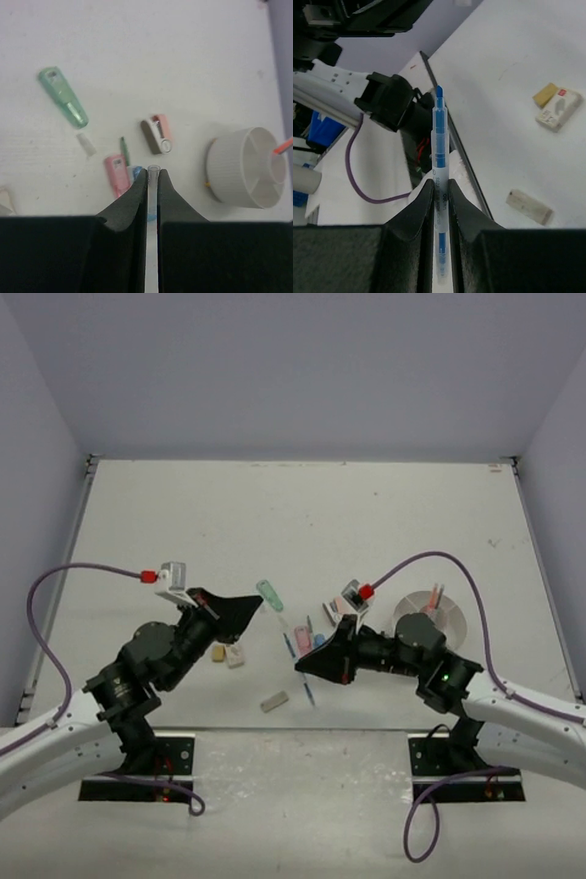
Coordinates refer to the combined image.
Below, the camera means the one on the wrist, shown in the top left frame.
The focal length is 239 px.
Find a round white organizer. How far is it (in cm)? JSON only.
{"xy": [235, 174], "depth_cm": 38.9}
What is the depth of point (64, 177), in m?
0.30
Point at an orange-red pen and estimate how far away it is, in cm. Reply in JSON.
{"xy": [288, 143], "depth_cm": 39.6}
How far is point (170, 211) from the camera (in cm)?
8.3
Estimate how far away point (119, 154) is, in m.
0.35
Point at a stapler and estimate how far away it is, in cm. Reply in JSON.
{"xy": [157, 135], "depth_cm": 36.9}
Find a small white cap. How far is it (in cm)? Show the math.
Pixel: (87, 145)
Edge pixels: (79, 133), (92, 155)
Size in the image = √((92 - 79)² + (155 - 133)²) = 26 px
Actual size ≈ 3.4 cm
Depth = focal length · actual size / size in the image = 239 · 3.4 / 26 = 31.3 cm
